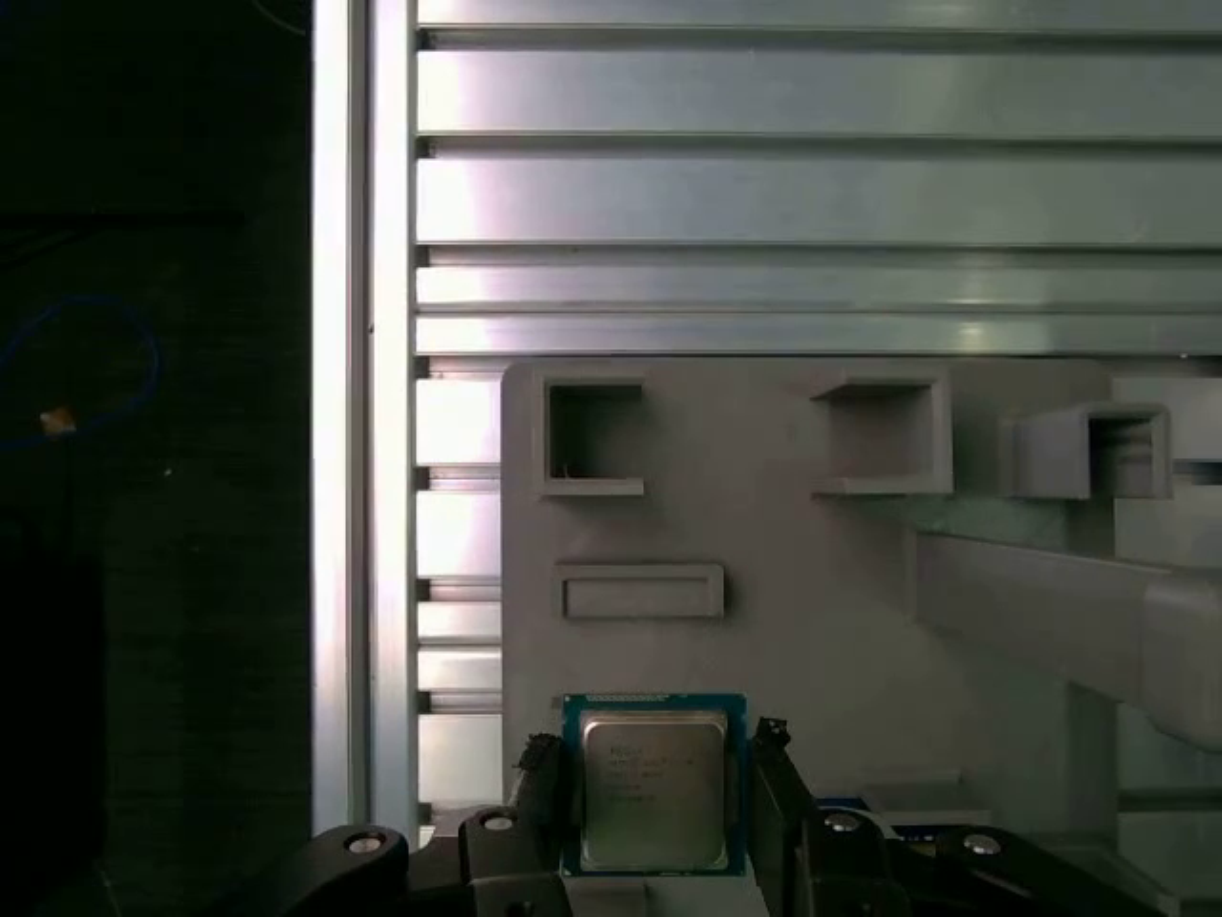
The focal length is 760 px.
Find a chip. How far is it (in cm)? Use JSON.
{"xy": [659, 755], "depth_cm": 14.5}
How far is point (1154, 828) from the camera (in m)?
0.273
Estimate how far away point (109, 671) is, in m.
1.117
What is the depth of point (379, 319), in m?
0.272
